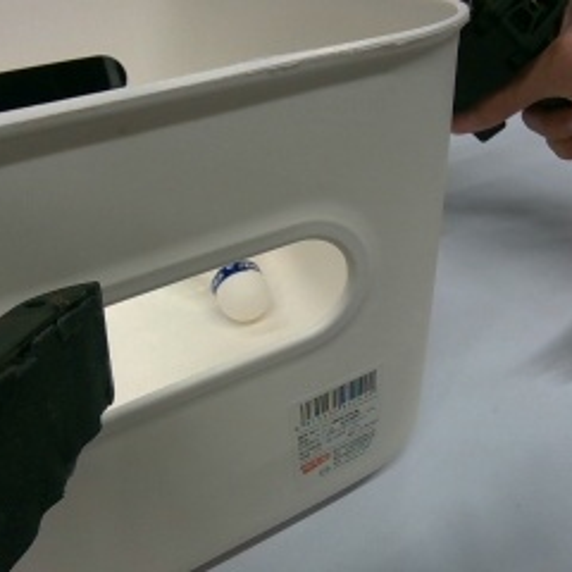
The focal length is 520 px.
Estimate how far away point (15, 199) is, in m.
0.083
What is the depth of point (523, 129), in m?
0.448
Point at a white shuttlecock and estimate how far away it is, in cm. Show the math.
Location: (239, 287)
Opposite edges: (219, 302), (265, 282)
Span in the image = √((265 − 219)² + (302 − 282)²) = 50 px
True span ≈ 2.5 cm
Distance from the camera = focal length × true span / span in the image = 520 × 2.5 / 50 = 26.0 cm
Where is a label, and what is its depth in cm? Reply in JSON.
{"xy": [334, 415], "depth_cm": 15.4}
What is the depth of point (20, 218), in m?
0.085
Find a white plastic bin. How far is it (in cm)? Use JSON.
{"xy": [260, 153], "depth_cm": 10.1}
